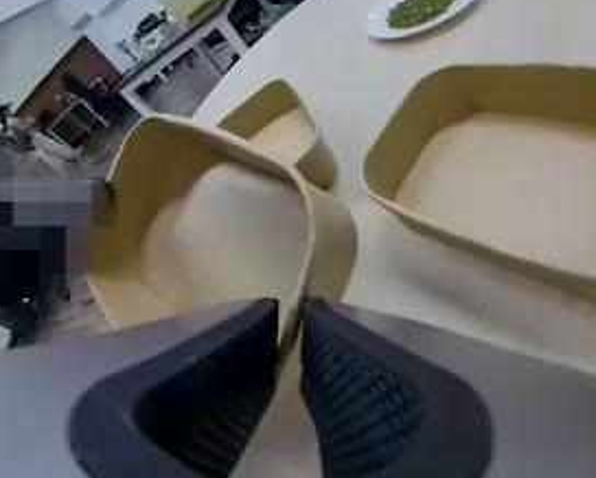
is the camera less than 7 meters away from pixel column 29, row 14 Yes.
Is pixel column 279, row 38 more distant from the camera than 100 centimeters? No.
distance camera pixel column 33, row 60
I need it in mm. 3693 millimeters.
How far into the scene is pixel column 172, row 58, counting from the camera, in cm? 146.1 centimeters.
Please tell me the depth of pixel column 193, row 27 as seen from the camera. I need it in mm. 1364 millimeters.
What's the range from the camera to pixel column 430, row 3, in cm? 30.6 centimeters.
